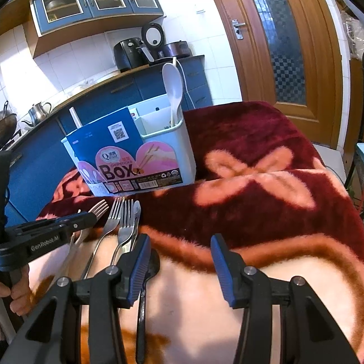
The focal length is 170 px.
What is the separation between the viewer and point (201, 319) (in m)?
0.099

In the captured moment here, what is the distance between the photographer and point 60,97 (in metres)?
0.867

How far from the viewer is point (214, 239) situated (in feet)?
0.379

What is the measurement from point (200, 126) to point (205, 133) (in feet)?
0.153

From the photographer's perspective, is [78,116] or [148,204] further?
[78,116]

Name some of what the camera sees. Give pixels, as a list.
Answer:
- black spoon [150,270]
- wooden door [286,56]

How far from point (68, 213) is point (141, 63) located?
3.752 feet

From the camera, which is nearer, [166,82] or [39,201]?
[166,82]

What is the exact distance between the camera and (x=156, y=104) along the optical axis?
0.228m

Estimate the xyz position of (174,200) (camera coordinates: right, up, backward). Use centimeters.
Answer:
(-0.9, -2.2, -21.0)

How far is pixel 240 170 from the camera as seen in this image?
0.801 feet

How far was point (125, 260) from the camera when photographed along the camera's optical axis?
0.081 metres

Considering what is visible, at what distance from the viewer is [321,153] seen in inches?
39.71

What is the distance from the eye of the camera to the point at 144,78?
0.845 meters

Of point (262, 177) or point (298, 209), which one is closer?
point (298, 209)

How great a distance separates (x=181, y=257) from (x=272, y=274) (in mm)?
84

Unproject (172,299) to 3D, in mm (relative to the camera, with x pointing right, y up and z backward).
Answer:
(-8, -97, -119)

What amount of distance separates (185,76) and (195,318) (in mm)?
1346
